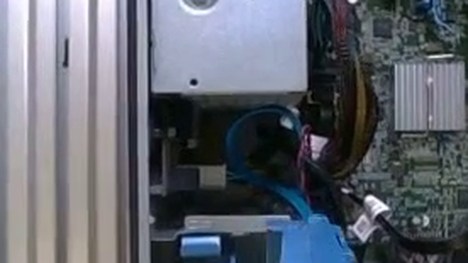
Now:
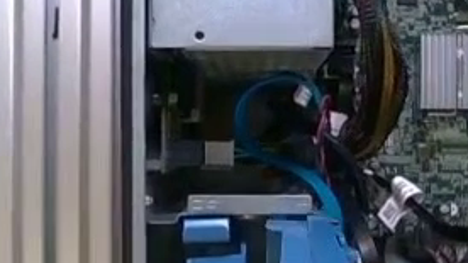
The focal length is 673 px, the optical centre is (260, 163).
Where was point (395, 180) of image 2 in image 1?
[367, 199]
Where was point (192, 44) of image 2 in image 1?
[187, 90]
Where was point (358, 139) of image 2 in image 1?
[336, 161]
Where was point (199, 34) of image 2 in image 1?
[193, 81]
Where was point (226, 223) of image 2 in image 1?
[217, 240]
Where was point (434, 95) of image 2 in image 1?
[407, 118]
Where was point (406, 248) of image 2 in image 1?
[384, 255]
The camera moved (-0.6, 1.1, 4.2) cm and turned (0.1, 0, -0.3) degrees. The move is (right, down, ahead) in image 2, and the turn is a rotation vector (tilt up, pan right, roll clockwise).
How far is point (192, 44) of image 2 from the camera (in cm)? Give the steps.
Same point in image 1: (187, 90)
Lens distortion: small
Corrected for the turn = (187, 90) rotated by (-0.1, 0, 0.3) degrees = (187, 91)
Parallax in y = 91 - 44 = 47 px
Pixels from centre = 91 - 163 = -72 px
Depth = (focal length * move down - pixels from centre * move ahead) / parallax = (673 * 1.1 - (-72) * 4.2) / 47 = (740.3 - (-302.4)) / 47 = 1042.7 / 47 = 22.2 cm
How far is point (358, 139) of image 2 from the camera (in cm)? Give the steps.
Same point in image 1: (336, 161)
Lens distortion: small
Corrected for the turn = (336, 161) rotated by (-0.1, 0, 0.3) degrees = (336, 163)
Parallax in y = 163 - 139 = 24 px
Pixels from centre = 163 - 163 = 0 px
Depth = (focal length * move down - pixels from centre * move ahead) / parallax = (673 * 1.1 - 0 * 4.2) / 24 = (740.3 - 0) / 24 = 740.3 / 24 = 30.8 cm
